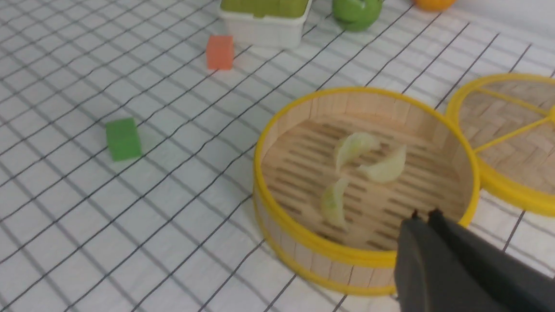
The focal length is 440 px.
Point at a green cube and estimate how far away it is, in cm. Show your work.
Location: (122, 135)
Endpoints: (119, 119), (127, 159)
Apparent size = √((127 - 119)² + (159 - 119)²) = 41 px
Real size ≈ 4.9 cm
Distance from the camera = focal length × real size / apparent size = 440 × 4.9 / 41 = 52.6 cm
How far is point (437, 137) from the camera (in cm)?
48.2
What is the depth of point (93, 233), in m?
0.47
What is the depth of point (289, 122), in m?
0.51
